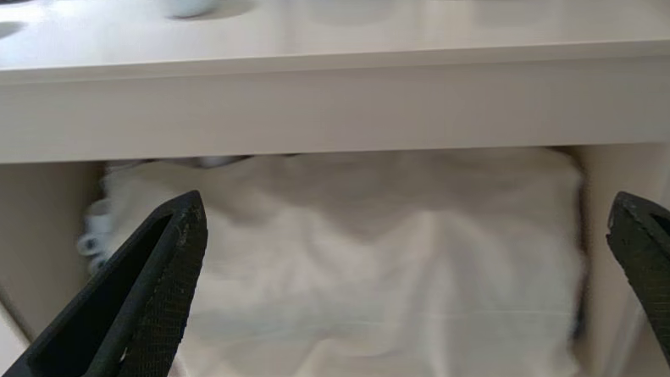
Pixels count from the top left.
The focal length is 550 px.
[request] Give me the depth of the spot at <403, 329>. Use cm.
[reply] 77.3 centimeters
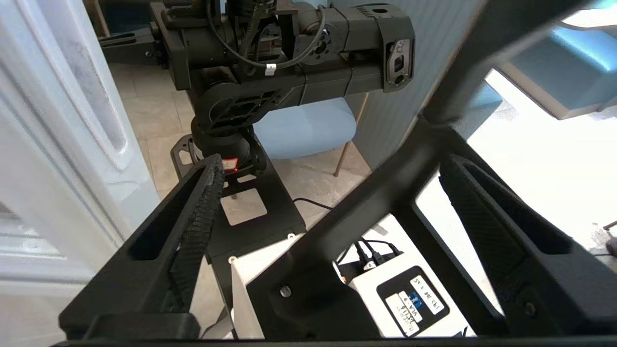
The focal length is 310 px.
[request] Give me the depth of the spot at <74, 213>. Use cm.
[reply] 25.1 centimeters
